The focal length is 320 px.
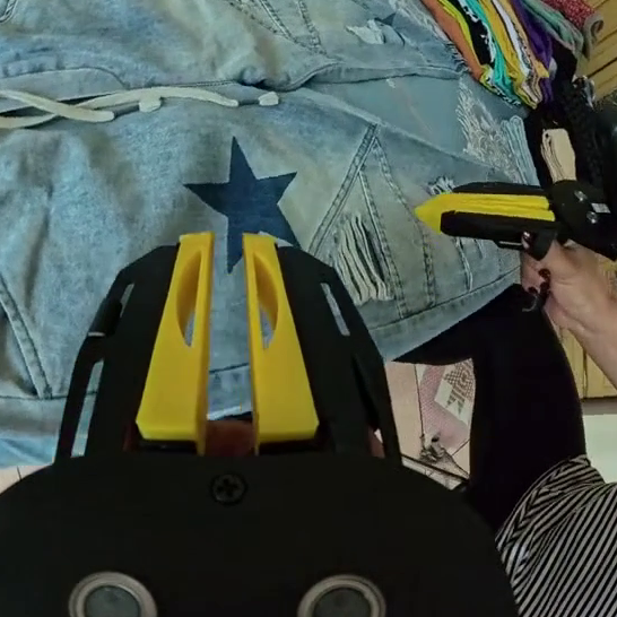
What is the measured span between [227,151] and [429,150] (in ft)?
1.124

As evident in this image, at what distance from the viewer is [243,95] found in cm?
26.5

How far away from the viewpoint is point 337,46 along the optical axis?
14.90 inches

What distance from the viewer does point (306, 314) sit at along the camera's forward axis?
0.093 meters

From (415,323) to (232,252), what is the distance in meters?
0.233

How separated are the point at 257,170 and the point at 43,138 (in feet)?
0.641

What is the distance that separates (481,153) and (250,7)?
20.46 inches

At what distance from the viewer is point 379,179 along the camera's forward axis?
36.8 cm

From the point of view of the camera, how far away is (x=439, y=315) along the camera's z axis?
1.314ft

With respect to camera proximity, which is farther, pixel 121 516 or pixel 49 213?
pixel 49 213

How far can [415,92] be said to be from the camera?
1.556ft

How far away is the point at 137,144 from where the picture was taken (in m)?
0.212

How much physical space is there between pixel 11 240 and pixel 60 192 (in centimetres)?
5.3

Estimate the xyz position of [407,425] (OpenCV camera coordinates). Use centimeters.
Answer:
(35.0, 40.3, 106.7)

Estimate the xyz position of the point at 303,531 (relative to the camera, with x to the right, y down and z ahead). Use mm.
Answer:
(1, 40, 50)

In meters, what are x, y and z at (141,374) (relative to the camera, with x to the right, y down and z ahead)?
(-0.039, 0.017, 0.069)

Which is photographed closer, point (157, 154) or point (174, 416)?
point (174, 416)

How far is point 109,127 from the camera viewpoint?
20.2 centimetres

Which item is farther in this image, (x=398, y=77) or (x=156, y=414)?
(x=398, y=77)

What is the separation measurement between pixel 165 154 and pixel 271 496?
0.258 metres

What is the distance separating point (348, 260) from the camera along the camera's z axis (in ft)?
1.072

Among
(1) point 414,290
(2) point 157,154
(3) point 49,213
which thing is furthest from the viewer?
(1) point 414,290

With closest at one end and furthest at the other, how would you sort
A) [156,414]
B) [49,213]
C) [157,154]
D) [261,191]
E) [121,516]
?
[121,516] < [156,414] < [49,213] < [157,154] < [261,191]
